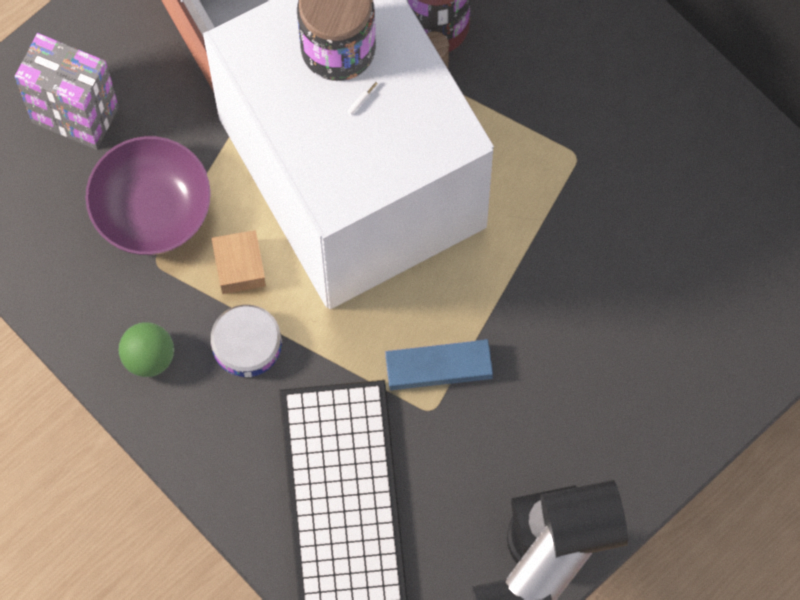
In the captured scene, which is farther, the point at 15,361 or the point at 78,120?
the point at 15,361

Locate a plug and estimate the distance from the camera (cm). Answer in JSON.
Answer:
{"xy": [361, 100], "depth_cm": 310.1}

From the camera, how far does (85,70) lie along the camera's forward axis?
10.667 feet

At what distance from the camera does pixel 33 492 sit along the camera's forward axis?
3952 millimetres

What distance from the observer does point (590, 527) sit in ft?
8.960

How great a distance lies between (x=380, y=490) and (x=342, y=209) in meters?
0.373

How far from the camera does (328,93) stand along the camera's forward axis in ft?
10.210

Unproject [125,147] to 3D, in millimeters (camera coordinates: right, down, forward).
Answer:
(-341, -189, 3342)

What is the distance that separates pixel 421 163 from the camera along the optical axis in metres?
3.086

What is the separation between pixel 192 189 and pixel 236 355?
9.08 inches

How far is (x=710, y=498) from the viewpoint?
3944 mm

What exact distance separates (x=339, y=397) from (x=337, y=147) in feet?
1.125

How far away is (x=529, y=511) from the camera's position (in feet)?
10.178

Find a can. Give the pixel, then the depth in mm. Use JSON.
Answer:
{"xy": [246, 340], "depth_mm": 3272}

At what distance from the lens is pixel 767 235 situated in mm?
3347

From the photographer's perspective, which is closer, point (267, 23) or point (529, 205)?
point (267, 23)

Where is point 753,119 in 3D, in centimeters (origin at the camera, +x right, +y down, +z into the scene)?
(44.6, -22.8, 339.4)

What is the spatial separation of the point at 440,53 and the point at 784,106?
440 millimetres

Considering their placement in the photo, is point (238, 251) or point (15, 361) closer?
point (238, 251)
